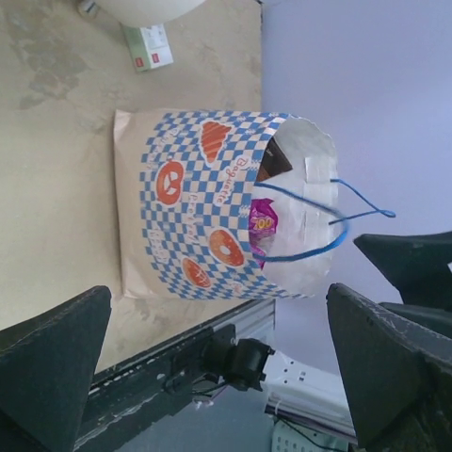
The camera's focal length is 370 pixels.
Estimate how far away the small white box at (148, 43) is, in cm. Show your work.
True span ≈ 6.1 cm
Edges: (129, 49), (167, 38)
Span in the image = √((167 - 129)² + (49 - 38)²) = 40 px
Depth = focal length · true span / span in the image = 370 · 6.1 / 40 = 56.4 cm
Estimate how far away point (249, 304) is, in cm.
88.4
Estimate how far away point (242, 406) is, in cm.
87.9
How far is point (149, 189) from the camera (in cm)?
44.5
